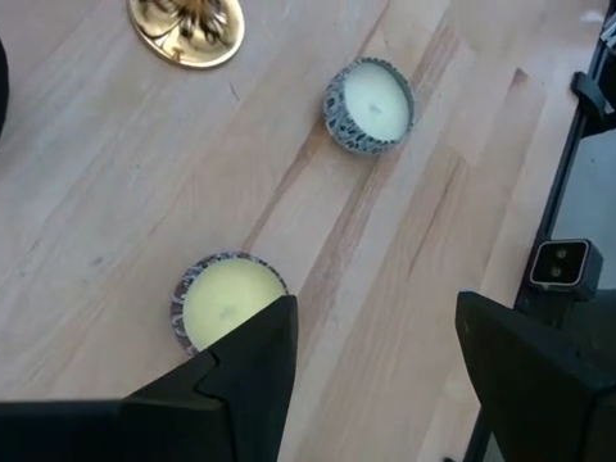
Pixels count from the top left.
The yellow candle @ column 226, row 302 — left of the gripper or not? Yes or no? yes
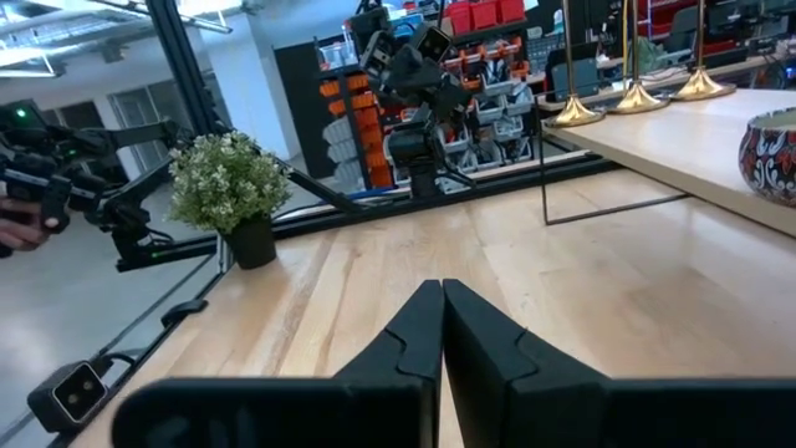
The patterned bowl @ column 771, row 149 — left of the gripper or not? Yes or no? no
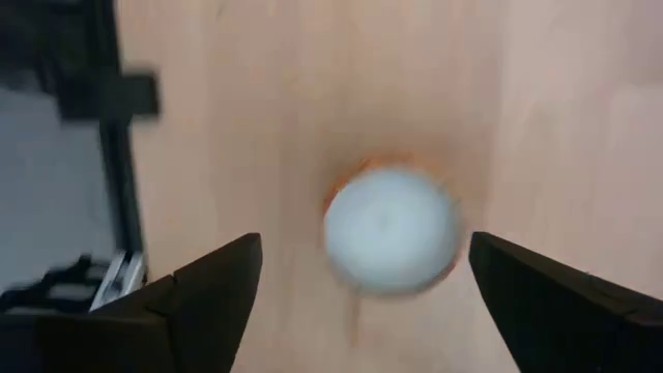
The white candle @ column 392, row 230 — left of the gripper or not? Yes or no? no
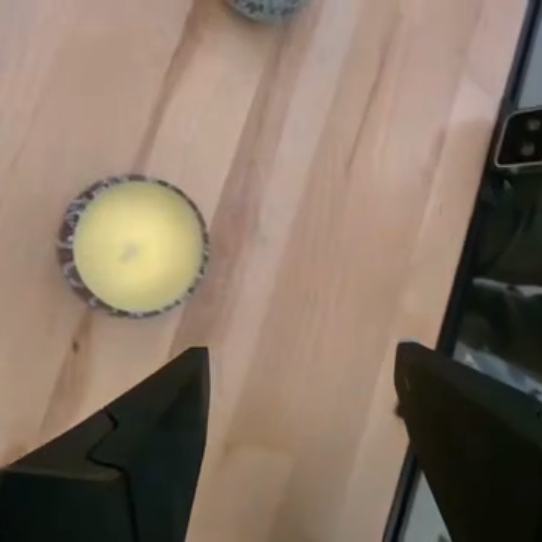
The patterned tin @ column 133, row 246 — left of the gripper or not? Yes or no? yes
